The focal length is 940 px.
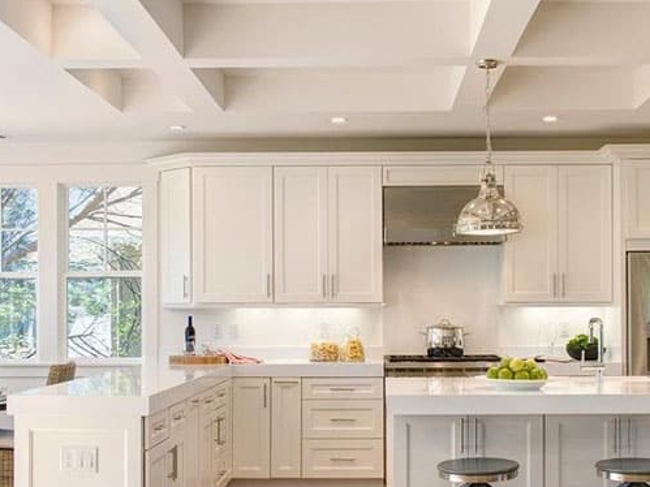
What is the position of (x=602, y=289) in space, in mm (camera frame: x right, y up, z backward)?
(2097, -348, -6968)

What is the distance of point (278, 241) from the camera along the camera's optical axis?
718 cm

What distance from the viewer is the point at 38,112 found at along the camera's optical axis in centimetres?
654

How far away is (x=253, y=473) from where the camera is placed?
6.85 metres

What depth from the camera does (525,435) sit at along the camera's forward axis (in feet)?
14.6

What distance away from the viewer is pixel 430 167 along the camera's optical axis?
7.16 metres

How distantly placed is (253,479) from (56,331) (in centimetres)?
206

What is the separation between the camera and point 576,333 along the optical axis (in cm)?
736

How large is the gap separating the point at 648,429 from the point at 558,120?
290 centimetres

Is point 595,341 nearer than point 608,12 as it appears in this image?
No

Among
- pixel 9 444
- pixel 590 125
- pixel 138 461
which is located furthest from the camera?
pixel 590 125

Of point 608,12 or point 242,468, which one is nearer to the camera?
point 608,12

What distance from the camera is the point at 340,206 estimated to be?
283 inches

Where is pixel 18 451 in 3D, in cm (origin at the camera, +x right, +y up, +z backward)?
(-138, -94, -425)

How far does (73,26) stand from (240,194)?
2.38 metres

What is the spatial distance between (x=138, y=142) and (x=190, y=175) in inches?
26.9

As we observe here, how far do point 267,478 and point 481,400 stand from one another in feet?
9.89

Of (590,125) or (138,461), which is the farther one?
(590,125)

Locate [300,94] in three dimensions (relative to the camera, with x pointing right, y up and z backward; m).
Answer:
(-0.16, 0.99, -6.28)

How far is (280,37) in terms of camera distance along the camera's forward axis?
4.93 metres

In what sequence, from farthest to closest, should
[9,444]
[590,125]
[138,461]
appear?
[590,125]
[9,444]
[138,461]

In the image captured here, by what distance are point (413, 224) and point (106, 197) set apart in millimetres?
2592

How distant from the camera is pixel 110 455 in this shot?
167 inches
